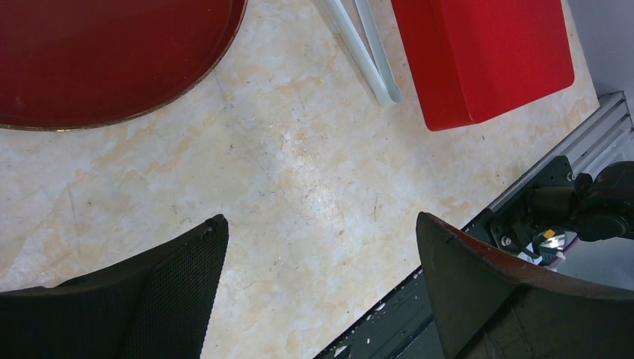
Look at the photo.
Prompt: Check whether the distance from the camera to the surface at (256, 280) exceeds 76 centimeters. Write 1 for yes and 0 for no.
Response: 0

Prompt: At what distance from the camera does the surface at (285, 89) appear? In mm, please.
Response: Approximately 325 millimeters

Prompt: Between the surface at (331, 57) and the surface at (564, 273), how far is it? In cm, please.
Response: Approximately 49.2 centimeters

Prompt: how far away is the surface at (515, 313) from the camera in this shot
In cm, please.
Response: Approximately 7.3 centimeters

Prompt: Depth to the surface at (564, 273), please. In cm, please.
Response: Approximately 50.5 centimeters

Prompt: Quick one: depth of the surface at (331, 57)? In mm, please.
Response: Approximately 346 millimeters

